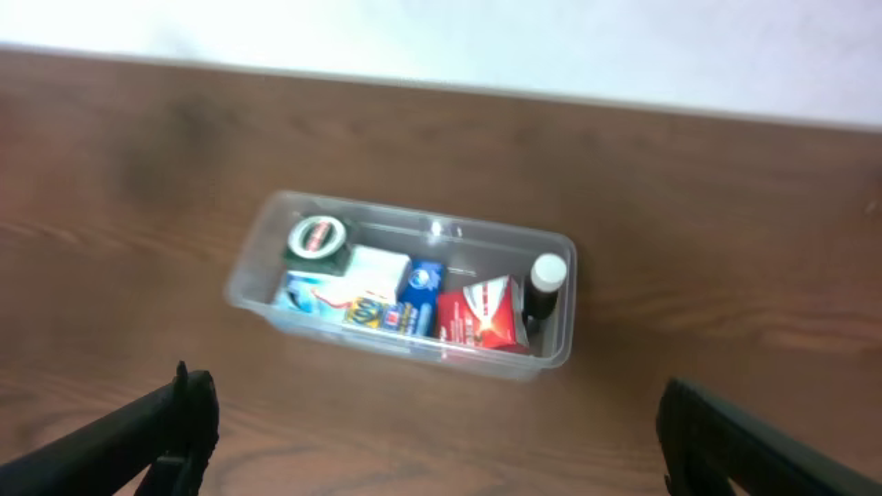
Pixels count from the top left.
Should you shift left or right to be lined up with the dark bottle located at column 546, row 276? right
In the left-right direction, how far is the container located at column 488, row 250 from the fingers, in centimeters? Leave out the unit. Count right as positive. +5.2
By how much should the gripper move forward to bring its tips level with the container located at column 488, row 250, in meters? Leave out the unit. 0.358
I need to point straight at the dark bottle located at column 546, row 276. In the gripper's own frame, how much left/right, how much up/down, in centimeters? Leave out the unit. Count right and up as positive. (+9.6, -11.9)
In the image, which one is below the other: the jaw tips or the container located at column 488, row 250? the jaw tips
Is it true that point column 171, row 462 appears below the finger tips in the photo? yes
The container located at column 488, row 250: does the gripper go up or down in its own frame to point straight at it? down
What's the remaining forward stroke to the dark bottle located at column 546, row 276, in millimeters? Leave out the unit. 281
